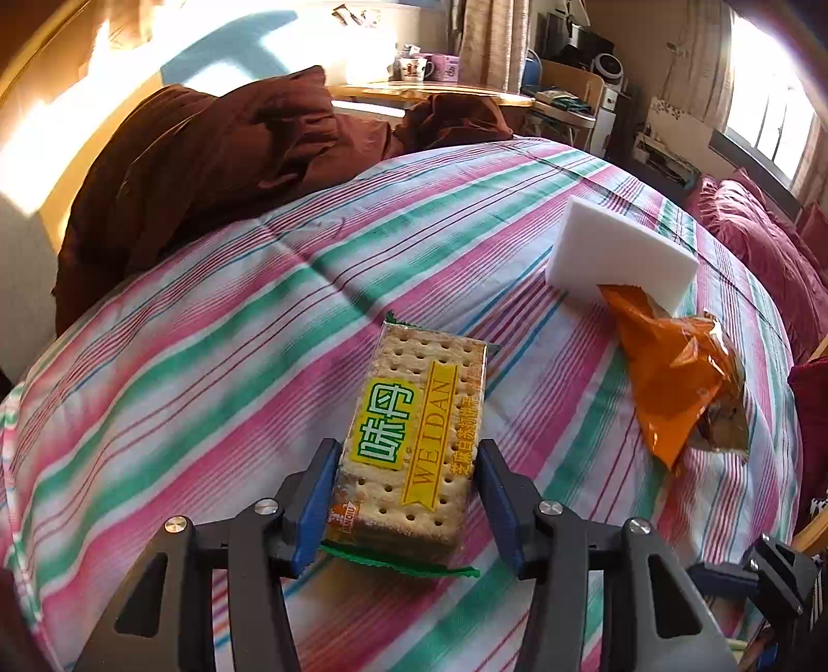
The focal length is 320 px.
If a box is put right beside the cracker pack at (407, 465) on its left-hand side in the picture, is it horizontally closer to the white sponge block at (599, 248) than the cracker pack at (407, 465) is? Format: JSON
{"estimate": "no"}
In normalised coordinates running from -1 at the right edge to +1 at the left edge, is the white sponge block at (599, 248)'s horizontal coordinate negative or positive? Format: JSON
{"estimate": "negative"}
